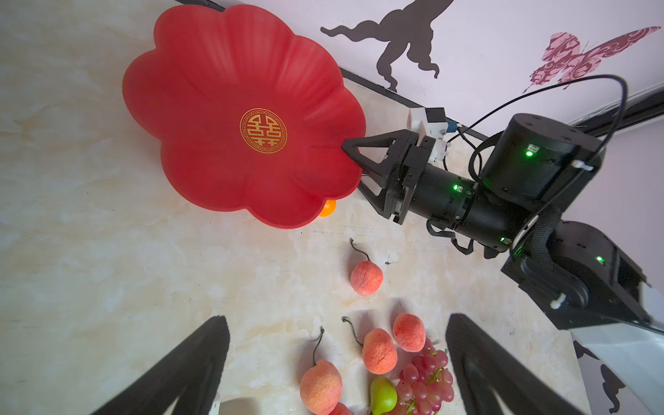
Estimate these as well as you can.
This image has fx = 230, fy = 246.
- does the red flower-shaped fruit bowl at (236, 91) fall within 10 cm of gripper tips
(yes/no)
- No.
